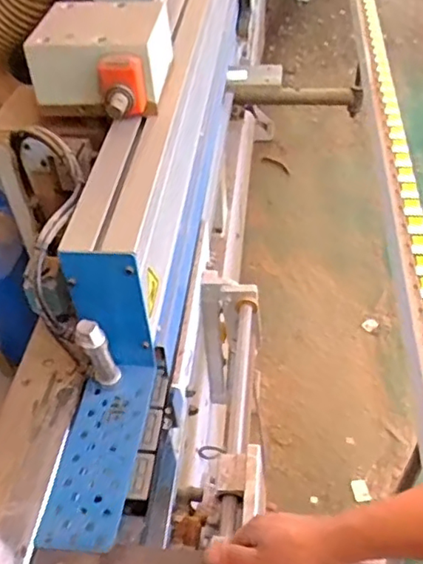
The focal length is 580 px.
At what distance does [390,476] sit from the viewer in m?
1.559

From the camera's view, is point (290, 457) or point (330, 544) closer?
point (330, 544)

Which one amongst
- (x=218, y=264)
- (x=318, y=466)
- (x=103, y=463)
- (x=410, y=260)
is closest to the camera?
(x=103, y=463)

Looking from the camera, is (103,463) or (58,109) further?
(58,109)

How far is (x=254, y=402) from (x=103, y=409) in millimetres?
1075

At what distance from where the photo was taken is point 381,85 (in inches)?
51.27

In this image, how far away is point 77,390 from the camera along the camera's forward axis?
0.744m

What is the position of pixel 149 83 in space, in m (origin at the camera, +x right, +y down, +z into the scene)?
(-0.078, -0.247, 0.744)

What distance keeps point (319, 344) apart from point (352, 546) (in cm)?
140.9

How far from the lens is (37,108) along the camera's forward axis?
785 mm

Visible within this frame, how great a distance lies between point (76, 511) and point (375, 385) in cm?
135.1

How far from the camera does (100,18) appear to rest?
2.511ft

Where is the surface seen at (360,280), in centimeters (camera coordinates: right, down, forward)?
(53.6, -0.3, 208.4)

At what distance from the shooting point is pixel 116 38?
2.412 ft

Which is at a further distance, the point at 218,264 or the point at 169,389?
the point at 218,264

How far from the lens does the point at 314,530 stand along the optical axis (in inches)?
20.09

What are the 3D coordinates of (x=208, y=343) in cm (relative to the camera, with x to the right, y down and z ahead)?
(-0.6, 11.5, 106.9)

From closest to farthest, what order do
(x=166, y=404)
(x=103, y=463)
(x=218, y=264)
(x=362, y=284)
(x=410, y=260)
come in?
1. (x=103, y=463)
2. (x=166, y=404)
3. (x=410, y=260)
4. (x=218, y=264)
5. (x=362, y=284)

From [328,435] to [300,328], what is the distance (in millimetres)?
393

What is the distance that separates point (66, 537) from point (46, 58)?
56.1 cm

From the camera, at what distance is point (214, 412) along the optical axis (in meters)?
1.156

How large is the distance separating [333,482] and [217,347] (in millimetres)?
696

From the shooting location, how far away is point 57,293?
2.260 feet
